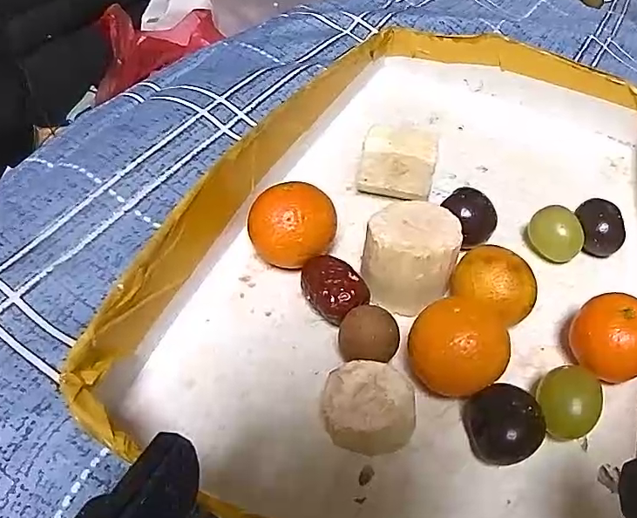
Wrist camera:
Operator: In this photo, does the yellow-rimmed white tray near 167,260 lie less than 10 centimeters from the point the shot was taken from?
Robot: No.
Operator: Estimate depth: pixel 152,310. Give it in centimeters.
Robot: 18.1
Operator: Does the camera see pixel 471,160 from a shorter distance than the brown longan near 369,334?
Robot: No.
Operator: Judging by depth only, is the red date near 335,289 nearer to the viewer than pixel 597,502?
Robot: No.
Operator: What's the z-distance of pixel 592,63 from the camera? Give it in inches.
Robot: 15.0
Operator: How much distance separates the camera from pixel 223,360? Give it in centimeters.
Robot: 18.7
